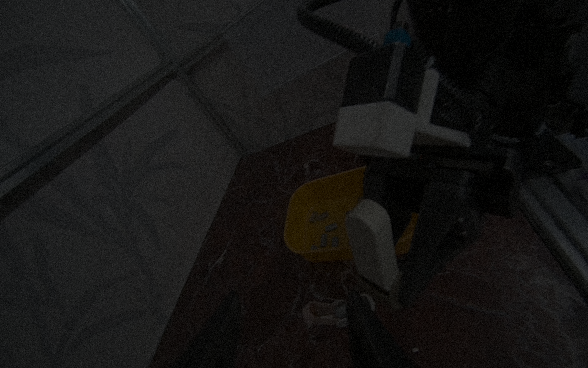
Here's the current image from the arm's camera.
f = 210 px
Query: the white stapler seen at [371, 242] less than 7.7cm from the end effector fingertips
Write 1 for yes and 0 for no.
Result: 1
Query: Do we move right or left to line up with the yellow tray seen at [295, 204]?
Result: right
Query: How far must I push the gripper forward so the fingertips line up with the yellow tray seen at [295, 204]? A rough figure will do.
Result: 33cm
